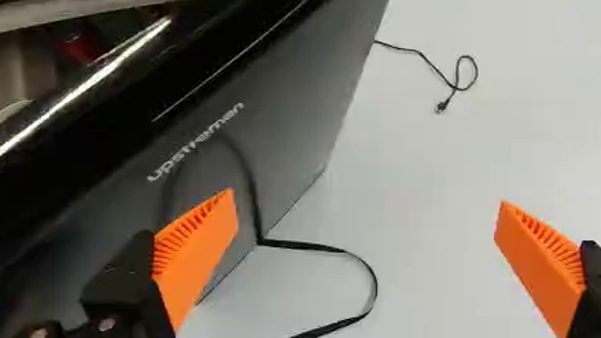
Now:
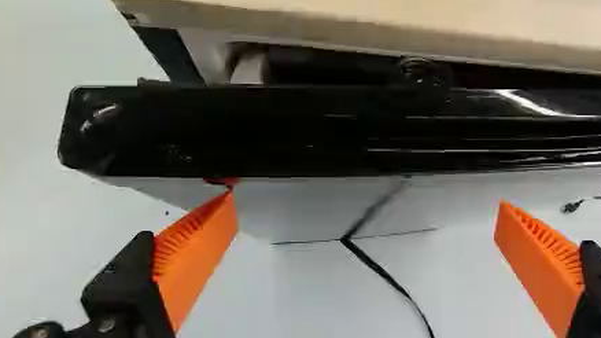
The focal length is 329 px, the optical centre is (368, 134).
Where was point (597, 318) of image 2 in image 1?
on the gripper
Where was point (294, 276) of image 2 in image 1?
hidden
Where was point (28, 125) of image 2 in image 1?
out of view
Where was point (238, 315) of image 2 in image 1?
hidden
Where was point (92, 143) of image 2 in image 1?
moved
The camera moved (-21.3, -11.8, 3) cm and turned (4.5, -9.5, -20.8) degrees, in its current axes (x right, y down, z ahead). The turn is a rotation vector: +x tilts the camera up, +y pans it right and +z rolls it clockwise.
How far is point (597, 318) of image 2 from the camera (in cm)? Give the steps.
Same point in image 1: it moves with the camera, so can't triangulate
Depth by eye ≈ 11.1 cm
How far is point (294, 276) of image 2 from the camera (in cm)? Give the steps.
Same point in image 1: hidden, so can't triangulate
Depth by eye ≈ 81.8 cm
